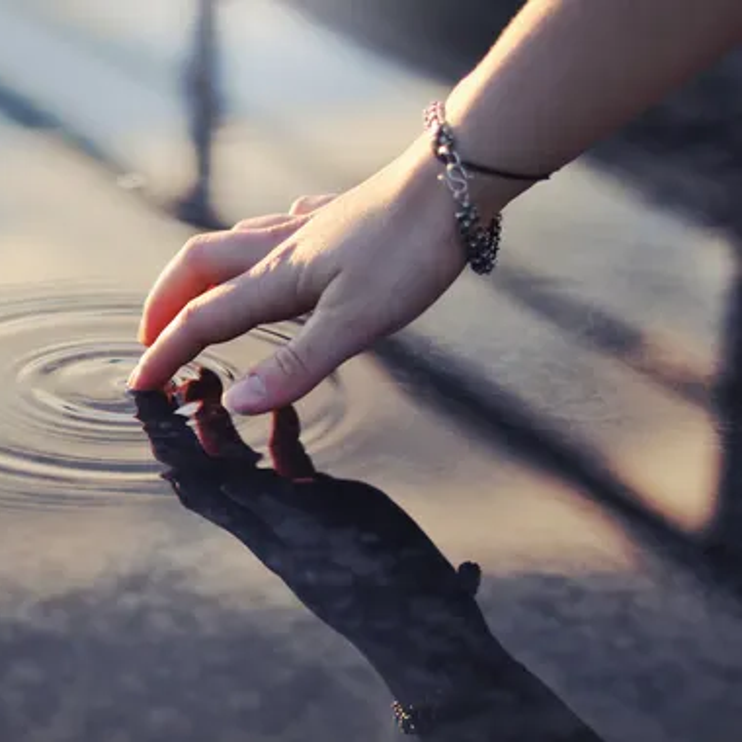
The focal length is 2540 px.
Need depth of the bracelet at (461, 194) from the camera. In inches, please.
38.0 in

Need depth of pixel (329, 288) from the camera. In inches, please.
38.1 in

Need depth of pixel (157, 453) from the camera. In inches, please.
37.2 in

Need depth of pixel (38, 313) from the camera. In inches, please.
42.0 in

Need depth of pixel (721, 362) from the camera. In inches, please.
40.7 in

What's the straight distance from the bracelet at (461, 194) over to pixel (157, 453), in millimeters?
153 mm

